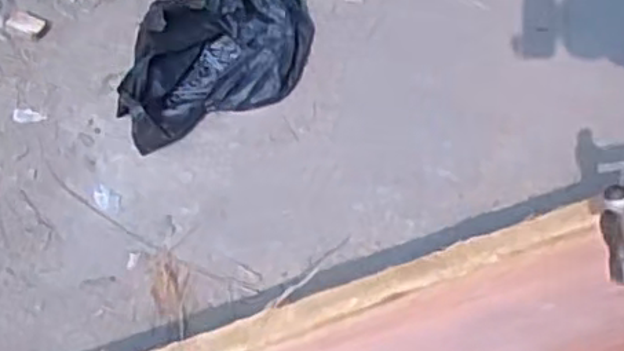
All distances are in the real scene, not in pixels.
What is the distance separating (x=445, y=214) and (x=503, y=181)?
0.102m

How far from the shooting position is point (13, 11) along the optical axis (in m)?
1.174

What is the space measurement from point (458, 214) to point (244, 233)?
0.282m

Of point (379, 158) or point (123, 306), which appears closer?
point (123, 306)

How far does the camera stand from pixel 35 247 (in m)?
1.009

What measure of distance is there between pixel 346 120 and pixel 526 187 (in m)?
0.257

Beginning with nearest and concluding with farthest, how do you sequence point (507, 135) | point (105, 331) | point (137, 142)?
1. point (105, 331)
2. point (137, 142)
3. point (507, 135)

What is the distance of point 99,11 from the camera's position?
120.4 centimetres

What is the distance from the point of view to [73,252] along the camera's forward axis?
101.4 cm

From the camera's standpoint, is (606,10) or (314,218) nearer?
(314,218)

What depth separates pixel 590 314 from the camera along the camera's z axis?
1.008 metres

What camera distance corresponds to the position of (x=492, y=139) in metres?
1.194

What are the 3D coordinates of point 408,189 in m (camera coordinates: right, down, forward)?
(0.126, 0.017, 1.125)

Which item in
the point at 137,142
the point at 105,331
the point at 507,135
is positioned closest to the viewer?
the point at 105,331

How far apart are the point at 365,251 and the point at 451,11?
1.417 feet

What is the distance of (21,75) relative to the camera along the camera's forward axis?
112.5cm

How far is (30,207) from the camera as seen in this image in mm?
1033

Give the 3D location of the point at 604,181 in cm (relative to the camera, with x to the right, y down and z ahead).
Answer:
(39.2, 0.6, 116.9)

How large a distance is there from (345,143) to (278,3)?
0.737 ft

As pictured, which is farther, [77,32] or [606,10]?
[606,10]

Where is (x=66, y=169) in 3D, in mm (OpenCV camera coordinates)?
(-318, -7, 1068)

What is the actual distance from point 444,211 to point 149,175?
38.7cm

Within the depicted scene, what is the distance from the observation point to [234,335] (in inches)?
35.01
